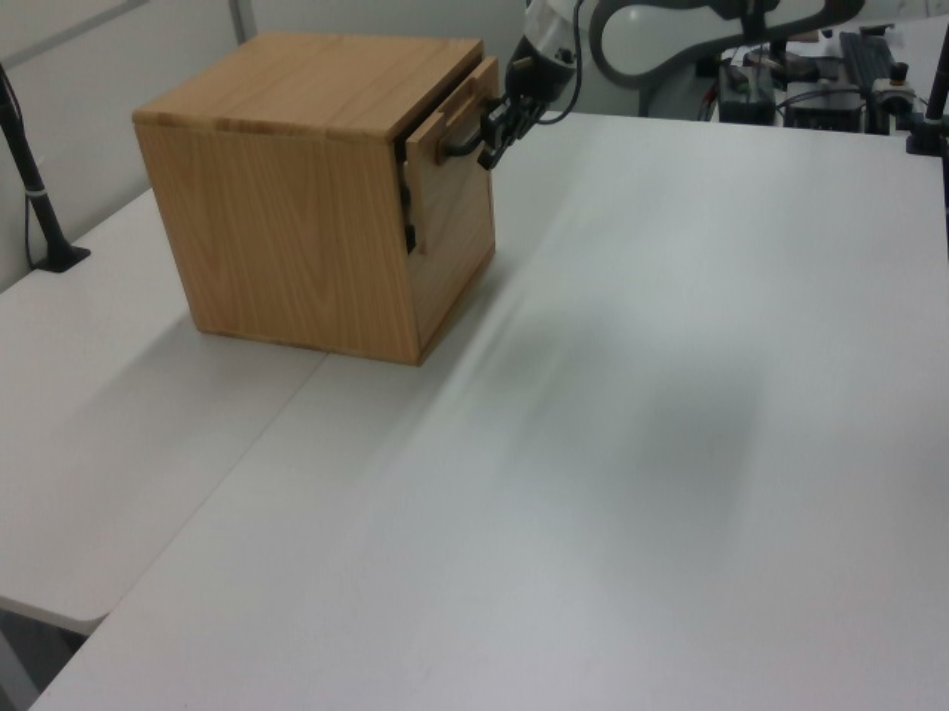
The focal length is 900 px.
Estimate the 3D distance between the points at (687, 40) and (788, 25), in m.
0.09
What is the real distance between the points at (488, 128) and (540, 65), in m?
0.10
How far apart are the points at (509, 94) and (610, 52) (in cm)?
19.7
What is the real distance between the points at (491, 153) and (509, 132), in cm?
4.1
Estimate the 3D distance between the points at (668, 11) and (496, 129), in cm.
27.1
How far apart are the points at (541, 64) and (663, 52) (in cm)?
19.1
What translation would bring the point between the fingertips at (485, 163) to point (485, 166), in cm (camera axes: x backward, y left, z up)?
1.0, 0.0, -0.6
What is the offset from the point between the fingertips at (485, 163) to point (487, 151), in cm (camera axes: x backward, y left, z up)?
2.9, -0.2, 0.9
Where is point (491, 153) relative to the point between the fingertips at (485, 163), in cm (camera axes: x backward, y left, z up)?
3.2, -0.7, 0.6
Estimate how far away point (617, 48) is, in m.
0.90
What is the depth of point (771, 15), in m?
0.85
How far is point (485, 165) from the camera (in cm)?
116.7
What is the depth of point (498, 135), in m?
1.11
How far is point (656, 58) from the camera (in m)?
0.90
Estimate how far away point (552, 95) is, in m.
1.07
